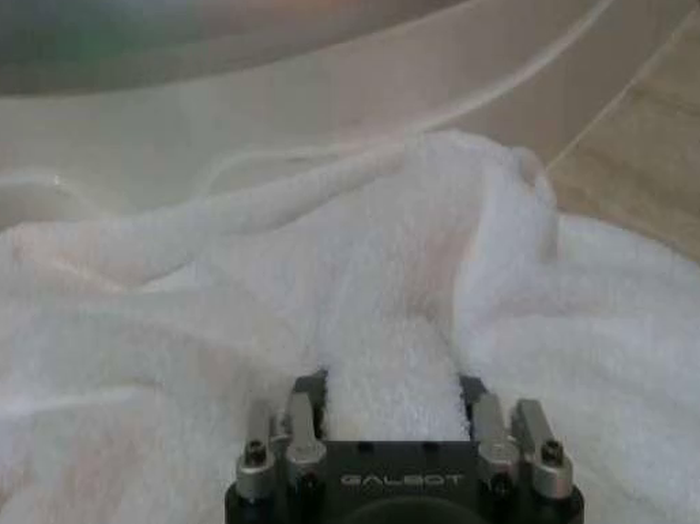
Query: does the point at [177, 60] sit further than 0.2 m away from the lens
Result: Yes
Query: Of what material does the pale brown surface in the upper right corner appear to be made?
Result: It appears to be made of wood or a wood-effect material.
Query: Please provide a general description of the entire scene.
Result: A black and grey robotic gripper marked "GALBOT" is positioned at the bottom of the view, with a fold of white towel between its jaws. The towel spreads across the lower part of the picture. Behind it are a smooth, pale, curved surface with a darker, blurred area above it, and a light brown surface to the right.
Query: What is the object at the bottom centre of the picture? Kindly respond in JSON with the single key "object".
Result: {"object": "robotic gripper"}
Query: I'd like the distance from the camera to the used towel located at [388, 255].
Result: It's 0.240 m away.
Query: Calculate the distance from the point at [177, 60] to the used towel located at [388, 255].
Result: Around 0.198 m.
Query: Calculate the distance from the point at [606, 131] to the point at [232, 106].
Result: Around 0.385 m, point to point.
